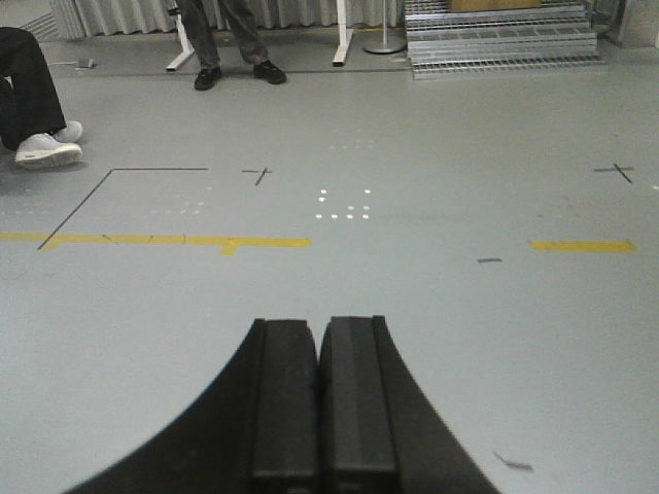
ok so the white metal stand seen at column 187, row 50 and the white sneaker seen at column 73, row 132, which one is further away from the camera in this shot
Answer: white metal stand
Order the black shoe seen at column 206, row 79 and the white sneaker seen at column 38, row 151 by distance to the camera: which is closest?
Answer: white sneaker
